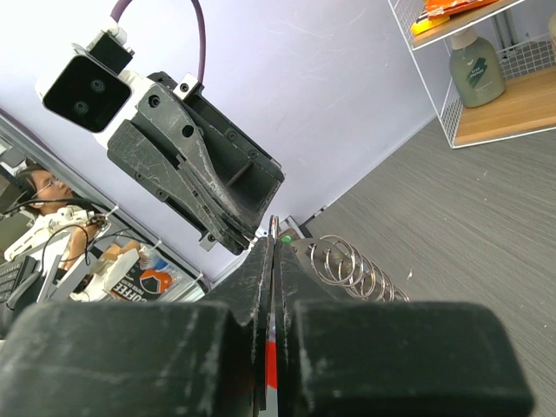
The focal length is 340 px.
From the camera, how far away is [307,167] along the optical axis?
0.867 metres

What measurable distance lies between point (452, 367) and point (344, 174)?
2.935 ft

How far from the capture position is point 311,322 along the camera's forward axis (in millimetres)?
40

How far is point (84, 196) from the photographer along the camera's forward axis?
2.409ft

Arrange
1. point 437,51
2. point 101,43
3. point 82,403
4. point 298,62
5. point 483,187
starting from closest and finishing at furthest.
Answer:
point 82,403 → point 101,43 → point 483,187 → point 298,62 → point 437,51

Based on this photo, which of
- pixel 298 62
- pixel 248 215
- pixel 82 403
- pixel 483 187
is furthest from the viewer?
pixel 298 62

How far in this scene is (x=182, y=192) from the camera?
0.181 m

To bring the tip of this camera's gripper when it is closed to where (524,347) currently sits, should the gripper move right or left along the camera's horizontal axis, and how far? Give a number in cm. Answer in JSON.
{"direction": "right", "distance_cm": 2.6}

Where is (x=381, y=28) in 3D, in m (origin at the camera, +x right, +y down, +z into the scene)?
(0.235, -0.412, 0.773)

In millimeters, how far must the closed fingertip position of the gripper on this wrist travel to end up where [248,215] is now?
24

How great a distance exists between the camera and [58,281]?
0.710 m

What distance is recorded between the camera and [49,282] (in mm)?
518

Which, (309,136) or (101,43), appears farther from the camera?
(309,136)

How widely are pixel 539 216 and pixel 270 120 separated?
0.546 metres

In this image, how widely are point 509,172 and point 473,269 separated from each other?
20.5 cm

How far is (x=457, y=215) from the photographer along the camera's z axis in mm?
601

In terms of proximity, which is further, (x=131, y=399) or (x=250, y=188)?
(x=250, y=188)

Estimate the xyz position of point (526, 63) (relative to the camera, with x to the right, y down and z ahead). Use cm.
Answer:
(53.1, -31.1, 72.5)

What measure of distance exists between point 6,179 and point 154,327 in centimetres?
68.3

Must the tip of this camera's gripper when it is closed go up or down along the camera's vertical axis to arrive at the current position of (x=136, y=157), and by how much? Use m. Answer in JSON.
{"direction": "up", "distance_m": 0.048}

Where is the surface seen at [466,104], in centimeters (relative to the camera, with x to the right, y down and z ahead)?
(41.5, -22.9, 74.6)

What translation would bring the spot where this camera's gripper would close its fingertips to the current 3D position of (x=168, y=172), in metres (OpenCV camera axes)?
(-0.060, -0.038, 0.043)

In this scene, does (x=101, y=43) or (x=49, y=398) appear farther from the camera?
(x=101, y=43)

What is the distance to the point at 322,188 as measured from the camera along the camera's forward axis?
90.5cm

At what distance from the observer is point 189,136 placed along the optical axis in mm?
191

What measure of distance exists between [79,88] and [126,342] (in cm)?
22.5

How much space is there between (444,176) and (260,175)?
578 mm
